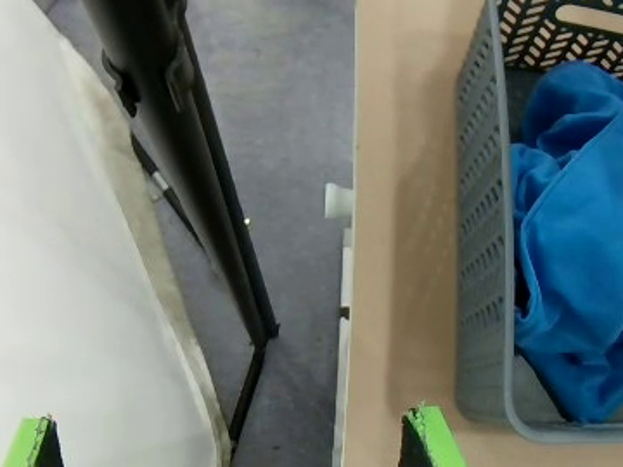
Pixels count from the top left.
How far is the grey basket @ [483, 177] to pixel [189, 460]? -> Estimated: 0.79 m.
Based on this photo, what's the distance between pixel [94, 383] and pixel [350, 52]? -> Estimated: 1.08 m.
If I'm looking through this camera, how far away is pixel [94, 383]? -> The camera is 0.70 m from pixel [94, 383].
